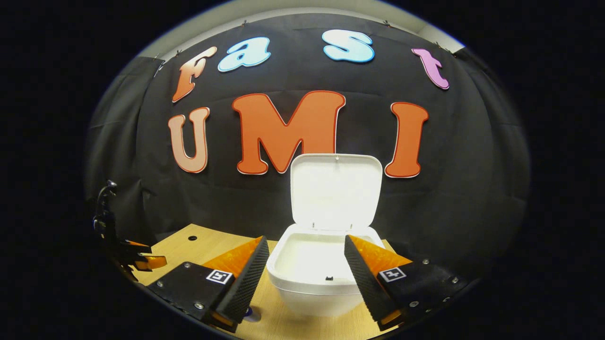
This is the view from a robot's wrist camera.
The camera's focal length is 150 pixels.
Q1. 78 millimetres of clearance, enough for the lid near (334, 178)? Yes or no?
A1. No.

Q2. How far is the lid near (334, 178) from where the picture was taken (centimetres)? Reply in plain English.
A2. Relative to the camera, the lid near (334, 178) sits at a depth of 28.9 centimetres.

